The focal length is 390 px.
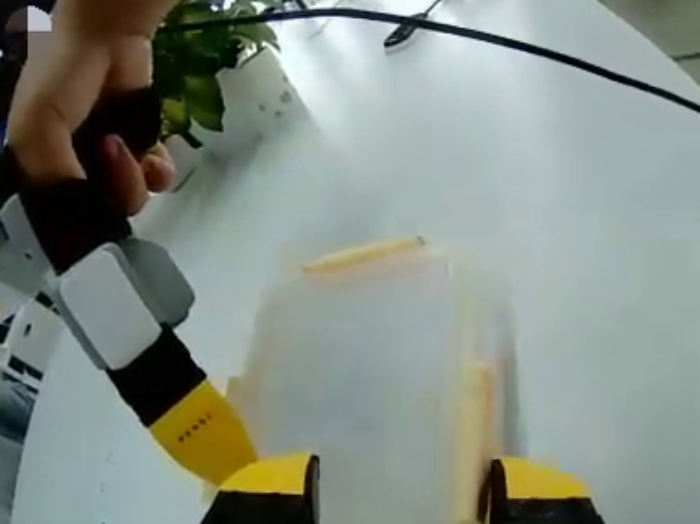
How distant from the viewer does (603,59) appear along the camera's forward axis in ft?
0.90

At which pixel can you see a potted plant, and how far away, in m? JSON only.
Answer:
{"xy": [209, 54], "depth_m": 0.442}

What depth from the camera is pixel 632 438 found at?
0.12 meters

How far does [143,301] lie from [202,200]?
0.50 metres

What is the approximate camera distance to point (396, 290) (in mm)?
250

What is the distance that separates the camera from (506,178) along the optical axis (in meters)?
0.25

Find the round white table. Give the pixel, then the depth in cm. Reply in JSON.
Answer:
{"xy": [652, 303], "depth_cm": 14.9}

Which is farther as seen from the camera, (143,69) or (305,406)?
(305,406)

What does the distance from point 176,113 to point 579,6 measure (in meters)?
0.55

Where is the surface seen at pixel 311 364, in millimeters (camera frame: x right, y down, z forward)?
(-27, 68, 254)

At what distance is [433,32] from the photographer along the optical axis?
0.51 metres

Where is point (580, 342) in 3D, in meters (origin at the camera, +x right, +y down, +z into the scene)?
(0.111, 0.039, 0.163)

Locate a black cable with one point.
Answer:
(560, 58)

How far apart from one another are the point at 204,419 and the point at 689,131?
0.33 metres

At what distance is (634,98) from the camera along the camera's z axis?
0.23 metres

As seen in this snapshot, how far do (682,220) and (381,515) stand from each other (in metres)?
0.23

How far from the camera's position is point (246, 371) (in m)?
0.29

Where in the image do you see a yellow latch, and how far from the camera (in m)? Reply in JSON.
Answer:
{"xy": [362, 257], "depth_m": 0.285}

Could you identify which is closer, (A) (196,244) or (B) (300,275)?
(B) (300,275)

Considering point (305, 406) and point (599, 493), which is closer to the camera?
point (599, 493)

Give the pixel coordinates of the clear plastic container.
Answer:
(366,432)

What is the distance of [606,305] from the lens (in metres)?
0.17
